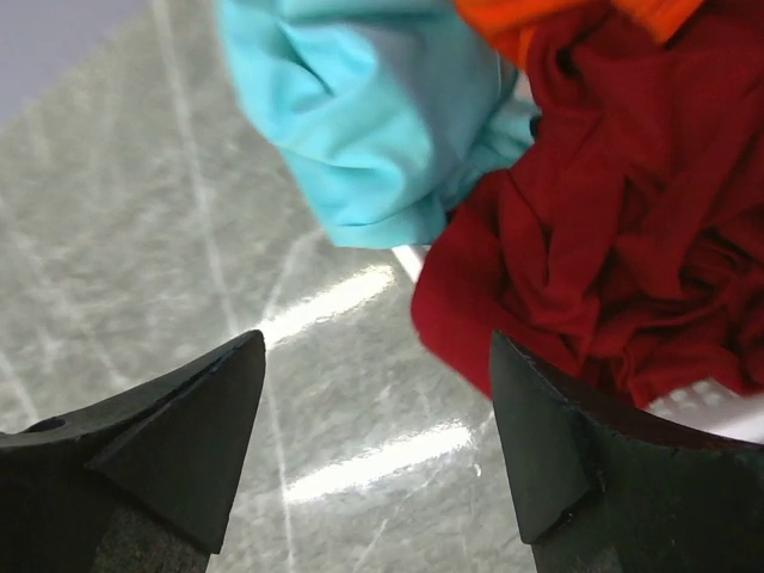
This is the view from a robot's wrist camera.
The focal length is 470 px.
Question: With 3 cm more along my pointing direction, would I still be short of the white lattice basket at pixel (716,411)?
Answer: No.

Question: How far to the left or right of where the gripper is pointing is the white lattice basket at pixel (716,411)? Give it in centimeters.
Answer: right 15.6

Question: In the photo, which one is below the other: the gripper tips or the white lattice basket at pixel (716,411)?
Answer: The white lattice basket at pixel (716,411).

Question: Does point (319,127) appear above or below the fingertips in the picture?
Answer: Above.

